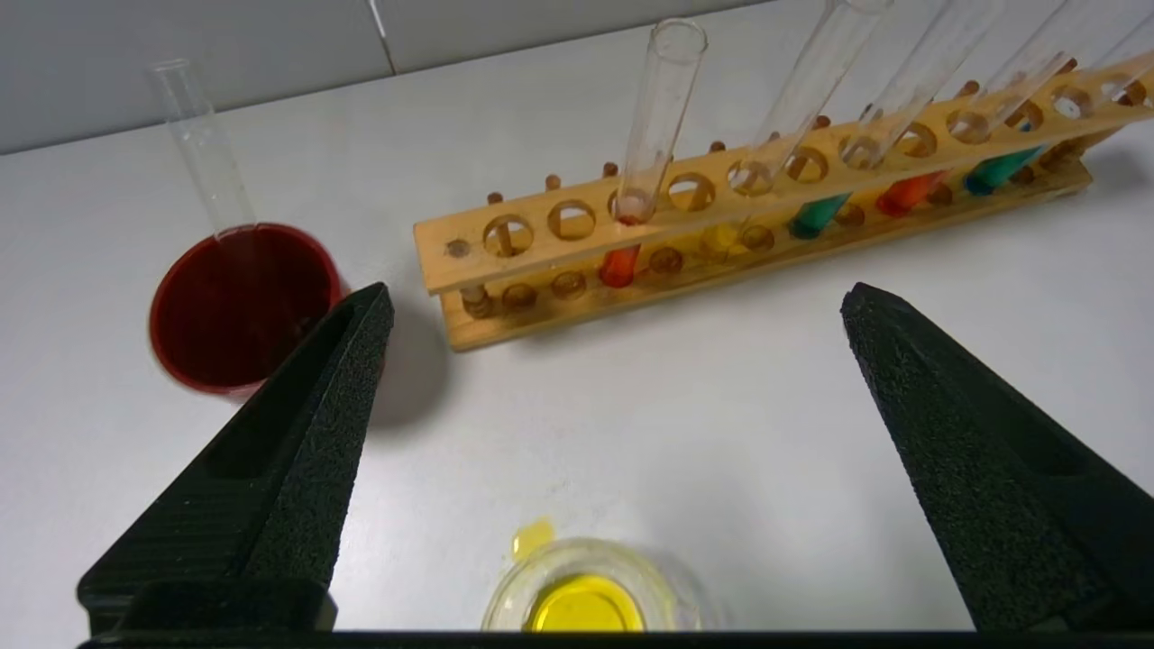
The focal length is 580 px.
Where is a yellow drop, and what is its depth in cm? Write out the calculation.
Position in the image: (531, 536)
Endpoints: (510, 552), (552, 524)
Span in pixels = √((552 − 510)² + (552 − 524)²) = 50 px
True span ≈ 2.6 cm
Depth = focal length × true span / span in pixels = 580 × 2.6 / 50 = 30.2 cm
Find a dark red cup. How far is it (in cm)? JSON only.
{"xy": [239, 306], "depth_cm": 29.3}
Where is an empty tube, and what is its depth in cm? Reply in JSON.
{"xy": [202, 144], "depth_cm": 39.1}
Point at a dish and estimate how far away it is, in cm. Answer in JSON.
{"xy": [586, 595], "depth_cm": 28.7}
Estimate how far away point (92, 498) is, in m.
0.310
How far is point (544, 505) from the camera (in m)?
0.307
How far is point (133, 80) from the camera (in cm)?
37.1
